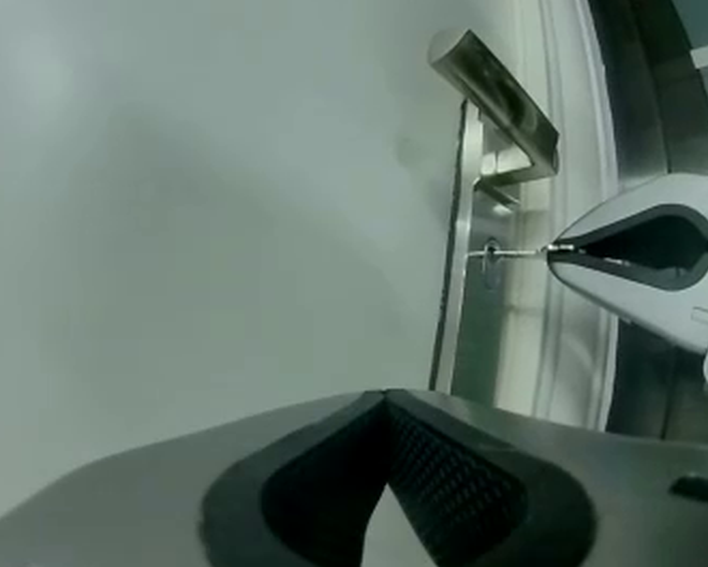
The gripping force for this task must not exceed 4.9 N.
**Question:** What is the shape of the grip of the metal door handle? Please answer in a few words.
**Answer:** A straight, cylindrical bar

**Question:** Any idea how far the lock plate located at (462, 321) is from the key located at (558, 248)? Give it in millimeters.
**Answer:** Roughly 77 mm.

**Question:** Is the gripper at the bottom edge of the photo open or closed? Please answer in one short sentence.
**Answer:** The gripper is closed, with its fingertips meeting.

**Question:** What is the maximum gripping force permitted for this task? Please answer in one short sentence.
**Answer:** The maximum permitted gripping force is 4.9 N.

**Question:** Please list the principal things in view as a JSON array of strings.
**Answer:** ["door", "door handle", "lock plate", "key", "door frame", "gripper at the bottom", "gripper at the right"]

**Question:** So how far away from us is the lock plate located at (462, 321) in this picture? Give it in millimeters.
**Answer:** Roughly 205 mm.

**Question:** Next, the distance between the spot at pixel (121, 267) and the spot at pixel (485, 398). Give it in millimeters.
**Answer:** Roughly 235 mm.

